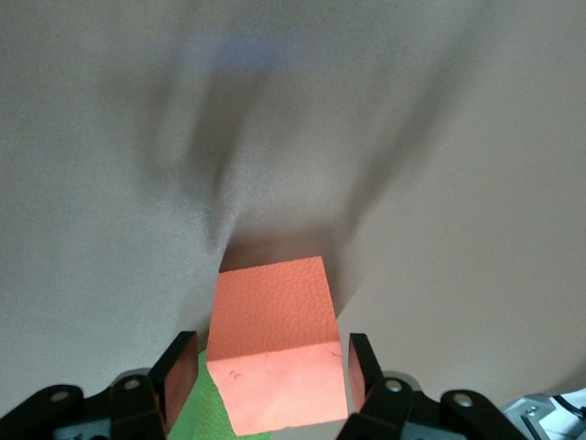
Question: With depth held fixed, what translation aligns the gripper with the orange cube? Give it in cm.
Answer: right: 0.3 cm, then up: 1.1 cm

